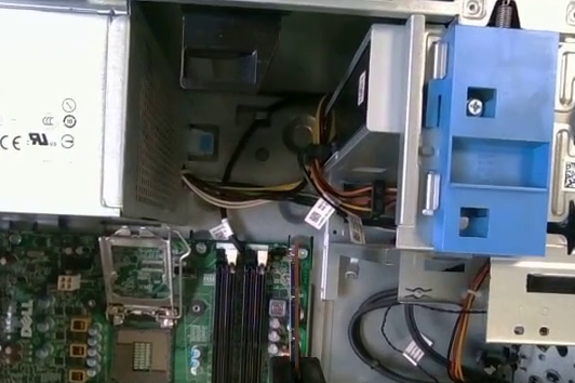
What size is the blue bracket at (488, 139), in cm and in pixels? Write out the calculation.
Physical size ≈ 8.1 cm
Edge pixels: (481, 253), (495, 29)
Apparent size = √((495 − 481)² + (253 − 29)²) = 224 px
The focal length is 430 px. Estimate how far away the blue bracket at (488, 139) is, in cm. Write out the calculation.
Distance = focal length × physical size / apparent size = 430 × 8.1 / 224 = 15.5 cm
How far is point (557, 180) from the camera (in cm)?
16.4
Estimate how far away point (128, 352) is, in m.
0.305
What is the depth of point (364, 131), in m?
0.168
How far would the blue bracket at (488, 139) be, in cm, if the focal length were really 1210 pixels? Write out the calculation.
Distance = focal length × physical size / apparent size = 1210 × 8.1 / 224 = 43.8 cm
